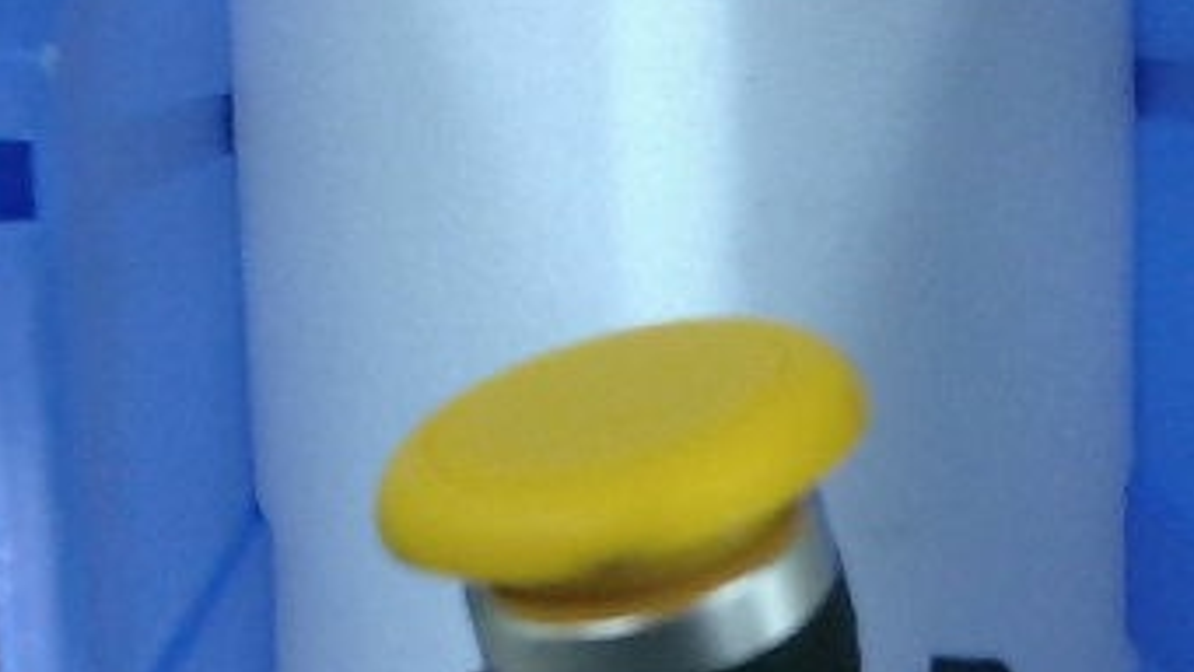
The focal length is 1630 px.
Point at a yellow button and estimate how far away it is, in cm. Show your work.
Position in the image: (628, 460)
Endpoints: (380, 514), (863, 433)
Size in pixels = √((863 − 380)² + (514 − 433)²) = 490 px
Real size ≈ 4.4 cm
Distance from the camera = focal length × real size ÷ size in pixels = 1630 × 4.4 ÷ 490 = 14.6 cm
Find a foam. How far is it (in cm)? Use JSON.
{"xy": [681, 36], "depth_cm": 31.1}
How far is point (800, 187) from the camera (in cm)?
31.5
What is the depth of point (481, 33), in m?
0.309
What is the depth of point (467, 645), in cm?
32.0
